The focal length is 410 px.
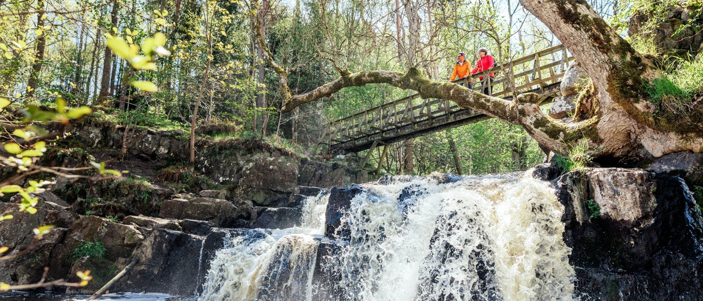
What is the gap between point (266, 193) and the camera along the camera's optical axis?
39.9ft

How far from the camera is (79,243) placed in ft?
26.4

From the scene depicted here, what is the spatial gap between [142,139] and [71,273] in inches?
227

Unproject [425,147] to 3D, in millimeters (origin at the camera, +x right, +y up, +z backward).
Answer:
(3239, 143, -17891)

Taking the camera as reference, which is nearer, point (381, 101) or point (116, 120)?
point (116, 120)

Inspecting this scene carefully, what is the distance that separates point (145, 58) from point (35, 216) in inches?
369

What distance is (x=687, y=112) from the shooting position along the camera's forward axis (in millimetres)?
5297

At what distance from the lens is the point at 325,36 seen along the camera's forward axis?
1873 cm

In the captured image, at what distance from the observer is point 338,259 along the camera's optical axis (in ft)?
20.9

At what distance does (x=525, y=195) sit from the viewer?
18.9 feet

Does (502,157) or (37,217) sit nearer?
(37,217)

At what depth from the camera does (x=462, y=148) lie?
16.6m

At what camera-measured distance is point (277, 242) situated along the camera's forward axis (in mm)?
6840

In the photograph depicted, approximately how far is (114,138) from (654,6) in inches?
539

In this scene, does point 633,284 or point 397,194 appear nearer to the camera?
point 633,284

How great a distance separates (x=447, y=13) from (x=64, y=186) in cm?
1125

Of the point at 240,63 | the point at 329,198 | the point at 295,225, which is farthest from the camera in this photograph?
the point at 240,63

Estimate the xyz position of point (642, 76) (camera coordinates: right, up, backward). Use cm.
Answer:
(402, 103, -564)

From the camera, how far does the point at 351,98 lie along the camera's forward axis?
55.6ft

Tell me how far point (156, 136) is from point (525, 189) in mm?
11213

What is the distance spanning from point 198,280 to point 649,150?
7598 millimetres

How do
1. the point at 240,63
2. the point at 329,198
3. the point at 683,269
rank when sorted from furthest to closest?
the point at 240,63, the point at 329,198, the point at 683,269

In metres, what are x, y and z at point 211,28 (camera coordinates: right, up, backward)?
(-4.08, 3.55, -11.89)
